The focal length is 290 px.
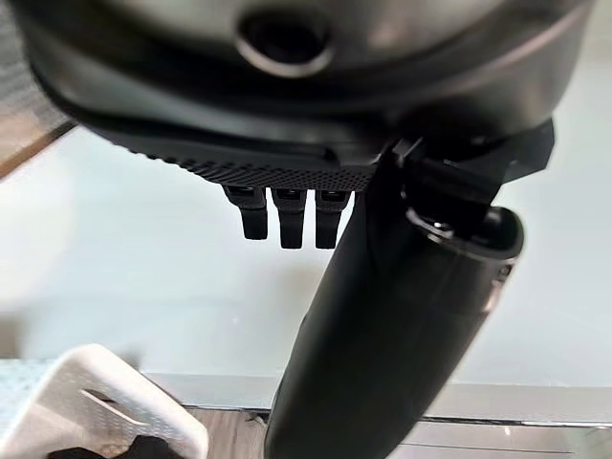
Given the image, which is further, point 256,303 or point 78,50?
point 256,303

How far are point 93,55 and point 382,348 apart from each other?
3.14 inches

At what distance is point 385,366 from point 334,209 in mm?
90

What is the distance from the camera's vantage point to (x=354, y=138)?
5.7 cm

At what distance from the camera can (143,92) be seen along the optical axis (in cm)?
5.3

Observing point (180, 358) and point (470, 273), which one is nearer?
point (470, 273)

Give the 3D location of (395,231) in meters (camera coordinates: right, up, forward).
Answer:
(0.016, 0.002, 0.060)

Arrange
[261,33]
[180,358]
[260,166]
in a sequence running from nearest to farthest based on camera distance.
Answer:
[261,33]
[260,166]
[180,358]

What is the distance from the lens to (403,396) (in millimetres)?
70

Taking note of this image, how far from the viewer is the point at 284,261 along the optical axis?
328 millimetres

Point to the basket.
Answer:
[106, 403]

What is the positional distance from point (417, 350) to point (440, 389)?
0.02 m

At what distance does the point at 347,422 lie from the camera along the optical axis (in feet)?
0.26

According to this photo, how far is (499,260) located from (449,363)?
2.7 centimetres

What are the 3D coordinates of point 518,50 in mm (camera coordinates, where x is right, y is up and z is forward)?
(31, 30, 46)

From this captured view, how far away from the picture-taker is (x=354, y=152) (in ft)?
0.20

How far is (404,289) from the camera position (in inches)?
2.41

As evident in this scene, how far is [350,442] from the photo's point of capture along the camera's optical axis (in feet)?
0.27
